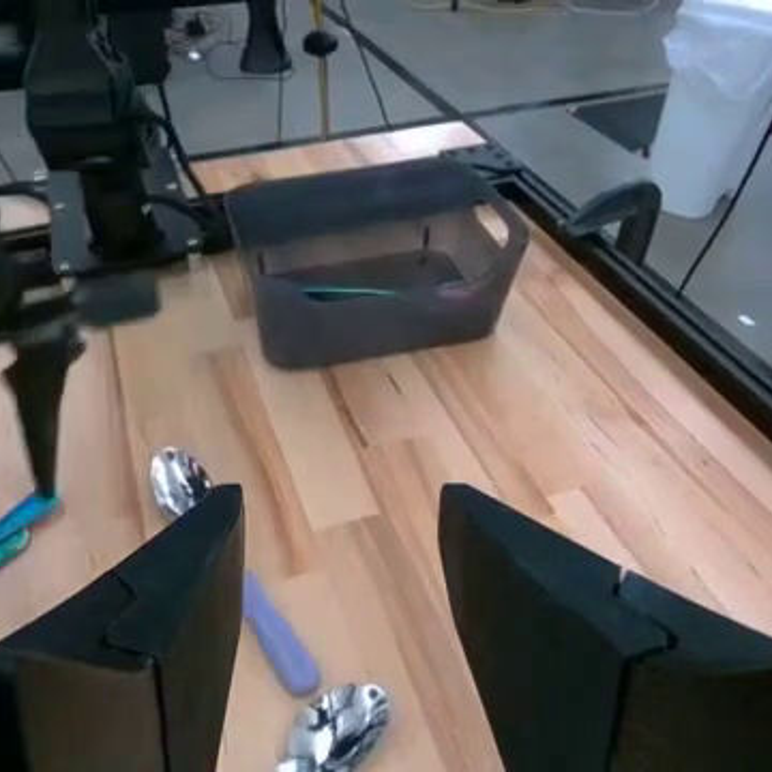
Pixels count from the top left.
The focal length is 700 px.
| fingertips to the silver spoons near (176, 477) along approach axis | 267 millimeters |
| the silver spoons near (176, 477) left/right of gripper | Left |
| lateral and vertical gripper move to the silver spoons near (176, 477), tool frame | Left by 75 millimeters, then down by 135 millimeters |
